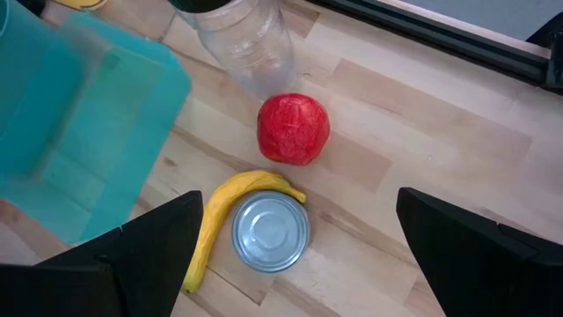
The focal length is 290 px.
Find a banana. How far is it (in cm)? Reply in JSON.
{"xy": [220, 219], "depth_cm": 33.3}
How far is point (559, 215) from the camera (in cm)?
27.8
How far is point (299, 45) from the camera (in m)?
0.371
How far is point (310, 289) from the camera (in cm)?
32.0
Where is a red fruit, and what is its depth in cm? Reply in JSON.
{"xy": [293, 129], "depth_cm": 27.6}
